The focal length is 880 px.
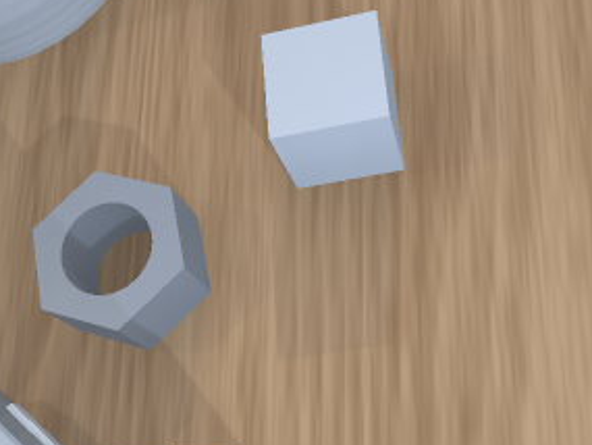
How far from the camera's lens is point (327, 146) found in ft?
0.707

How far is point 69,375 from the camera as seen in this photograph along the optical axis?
0.759ft

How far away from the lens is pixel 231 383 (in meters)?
0.220

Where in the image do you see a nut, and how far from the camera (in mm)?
(90, 240), 234 mm

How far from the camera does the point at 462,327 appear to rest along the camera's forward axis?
21.1 centimetres

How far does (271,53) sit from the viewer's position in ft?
0.718

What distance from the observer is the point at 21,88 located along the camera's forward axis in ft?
0.890

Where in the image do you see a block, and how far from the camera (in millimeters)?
[331, 100], 210 millimeters

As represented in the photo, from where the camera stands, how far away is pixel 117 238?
0.794ft
